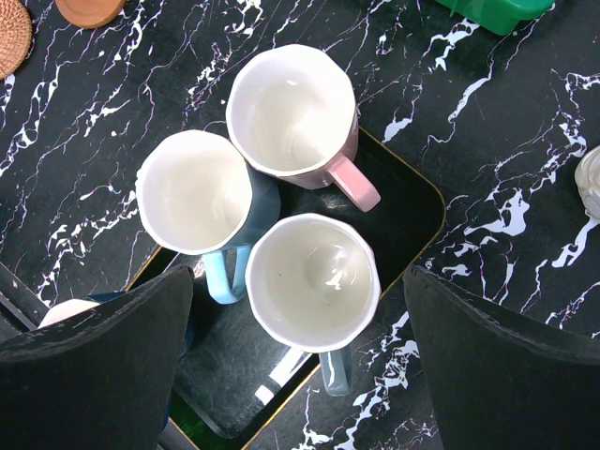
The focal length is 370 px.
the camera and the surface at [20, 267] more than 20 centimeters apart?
Yes

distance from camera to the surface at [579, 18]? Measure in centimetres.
That's 30.5 centimeters.

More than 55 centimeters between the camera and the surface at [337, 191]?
No

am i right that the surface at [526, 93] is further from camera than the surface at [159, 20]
No

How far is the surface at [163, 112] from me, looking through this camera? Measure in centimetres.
Somewhere near 37.6 centimeters.

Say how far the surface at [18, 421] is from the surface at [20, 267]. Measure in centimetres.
43.7 centimeters

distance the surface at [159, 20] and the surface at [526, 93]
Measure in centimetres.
I get 36.3 centimeters.

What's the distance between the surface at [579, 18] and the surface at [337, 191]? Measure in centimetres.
~24.8 centimeters

